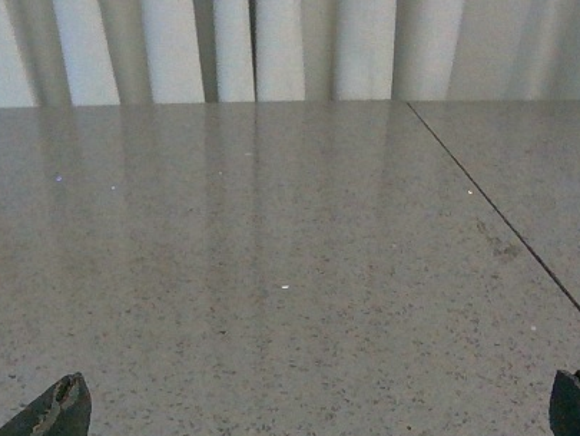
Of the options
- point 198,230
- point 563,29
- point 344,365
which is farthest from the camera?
point 563,29

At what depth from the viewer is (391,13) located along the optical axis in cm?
70.8

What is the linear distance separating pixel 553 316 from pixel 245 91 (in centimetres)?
49.6

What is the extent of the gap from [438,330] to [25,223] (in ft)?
1.03

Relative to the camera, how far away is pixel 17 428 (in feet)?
0.26

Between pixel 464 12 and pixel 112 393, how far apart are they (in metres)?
0.64

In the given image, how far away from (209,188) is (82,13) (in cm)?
32.7

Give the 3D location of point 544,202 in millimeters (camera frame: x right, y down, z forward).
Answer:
(208, -12, 479)

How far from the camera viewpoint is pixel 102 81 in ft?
2.32

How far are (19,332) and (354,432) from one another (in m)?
0.19

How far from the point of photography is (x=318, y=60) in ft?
2.44

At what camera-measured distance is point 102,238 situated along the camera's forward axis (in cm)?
41.0

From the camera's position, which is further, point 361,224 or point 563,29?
point 563,29

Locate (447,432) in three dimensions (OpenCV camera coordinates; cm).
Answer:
(7.1, 9.6, 25.4)

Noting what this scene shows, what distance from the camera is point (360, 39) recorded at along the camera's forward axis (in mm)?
719

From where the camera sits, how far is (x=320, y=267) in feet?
1.25

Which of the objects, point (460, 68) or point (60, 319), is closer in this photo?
point (60, 319)

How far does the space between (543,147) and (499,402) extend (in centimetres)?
39.7

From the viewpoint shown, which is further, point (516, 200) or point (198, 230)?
point (516, 200)

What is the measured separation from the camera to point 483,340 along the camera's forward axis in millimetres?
314

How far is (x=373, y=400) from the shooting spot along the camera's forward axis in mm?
270

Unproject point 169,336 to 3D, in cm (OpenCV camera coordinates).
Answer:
(-6.7, 6.6, 31.0)

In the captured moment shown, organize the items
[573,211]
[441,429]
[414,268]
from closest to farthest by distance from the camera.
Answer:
[441,429] → [414,268] → [573,211]
